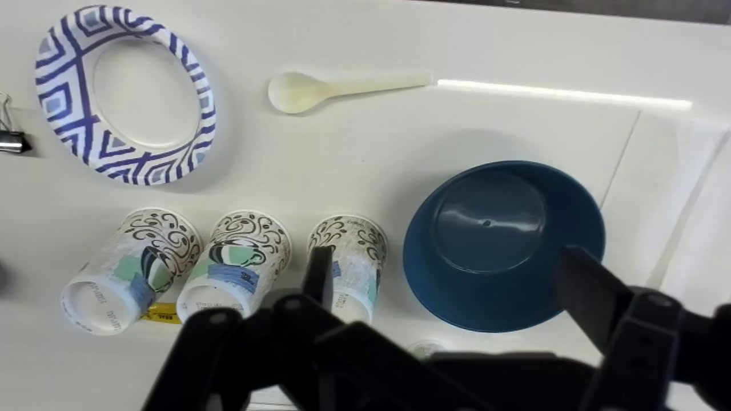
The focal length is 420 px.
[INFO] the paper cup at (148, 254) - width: 0.066 m
